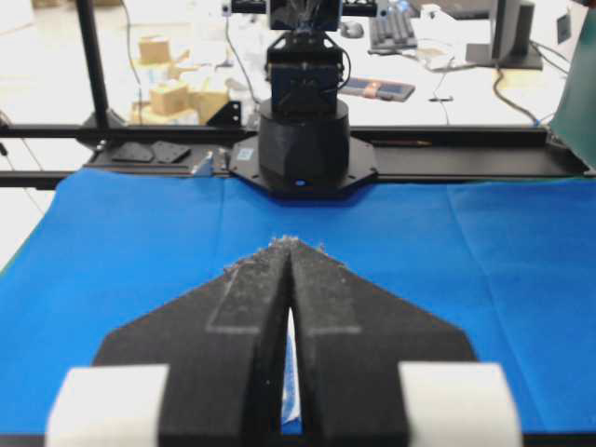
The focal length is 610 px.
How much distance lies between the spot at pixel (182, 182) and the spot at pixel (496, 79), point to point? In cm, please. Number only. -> 80.1
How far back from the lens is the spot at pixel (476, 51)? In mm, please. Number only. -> 1487
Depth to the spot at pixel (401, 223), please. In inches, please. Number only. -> 28.4
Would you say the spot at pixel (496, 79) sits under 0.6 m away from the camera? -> No.
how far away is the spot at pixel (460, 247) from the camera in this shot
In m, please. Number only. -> 0.676
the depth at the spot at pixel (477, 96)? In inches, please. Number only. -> 47.7
